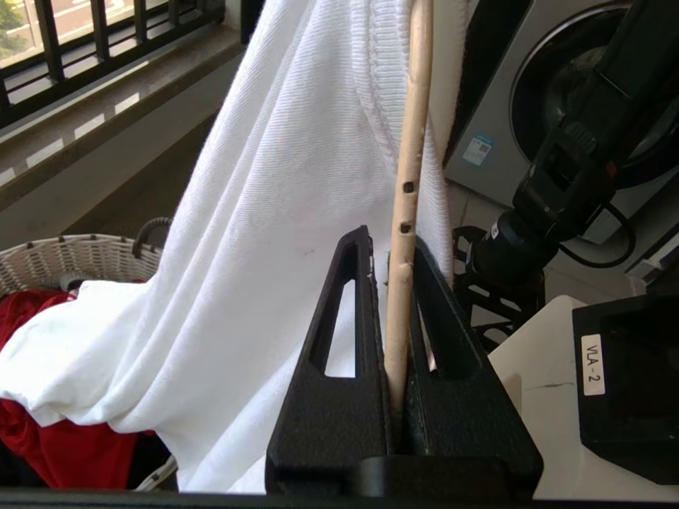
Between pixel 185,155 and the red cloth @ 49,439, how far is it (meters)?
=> 0.94 metres.
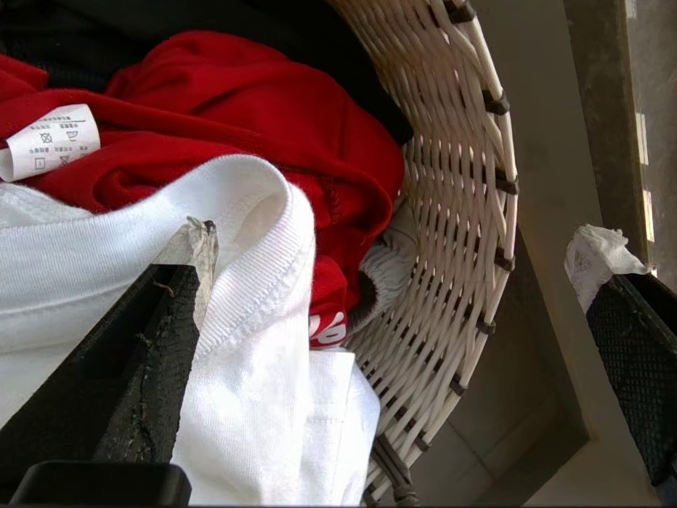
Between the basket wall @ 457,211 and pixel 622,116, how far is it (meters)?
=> 0.19 metres.
